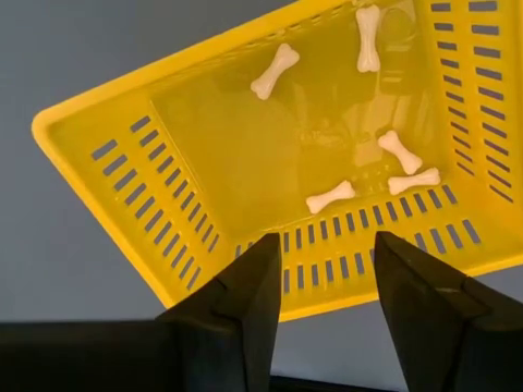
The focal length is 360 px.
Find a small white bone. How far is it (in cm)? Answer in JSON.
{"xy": [286, 59], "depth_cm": 14.8}
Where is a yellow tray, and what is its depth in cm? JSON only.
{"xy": [193, 162], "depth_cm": 17.6}
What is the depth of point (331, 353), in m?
0.245
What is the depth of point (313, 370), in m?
0.255
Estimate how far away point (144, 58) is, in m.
0.154
